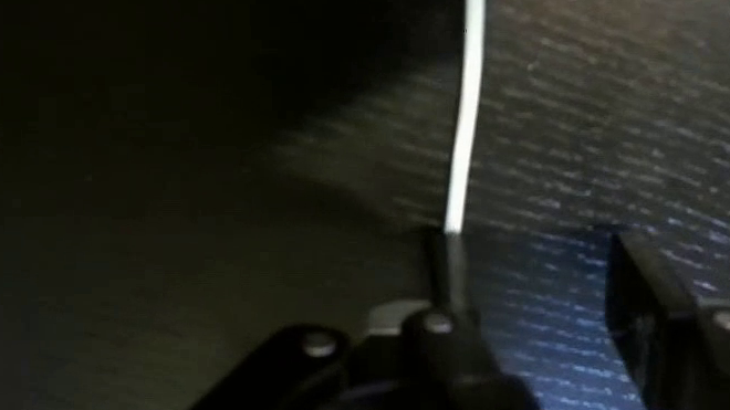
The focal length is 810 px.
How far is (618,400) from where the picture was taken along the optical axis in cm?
19.3

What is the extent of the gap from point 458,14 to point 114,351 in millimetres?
105

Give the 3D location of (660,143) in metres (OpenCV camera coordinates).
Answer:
(0.060, -0.013, 0.163)

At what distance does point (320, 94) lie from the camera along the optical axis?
0.156 metres

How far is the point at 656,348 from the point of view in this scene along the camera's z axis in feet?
0.492

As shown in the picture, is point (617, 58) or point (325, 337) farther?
point (617, 58)

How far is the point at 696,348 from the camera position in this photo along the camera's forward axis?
0.427 feet

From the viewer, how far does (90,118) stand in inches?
6.19

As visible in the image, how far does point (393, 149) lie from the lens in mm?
162

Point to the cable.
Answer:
[473, 20]

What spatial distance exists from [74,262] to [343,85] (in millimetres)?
68

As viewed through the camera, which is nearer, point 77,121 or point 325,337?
point 325,337

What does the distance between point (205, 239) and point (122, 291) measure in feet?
0.073

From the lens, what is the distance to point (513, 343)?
18.4 centimetres

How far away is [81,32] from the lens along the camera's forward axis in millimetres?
150

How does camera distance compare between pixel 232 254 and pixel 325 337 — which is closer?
pixel 325 337

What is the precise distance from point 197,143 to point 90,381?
0.065 metres

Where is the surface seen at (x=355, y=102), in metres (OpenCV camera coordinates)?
(-0.002, -0.020, 0.157)
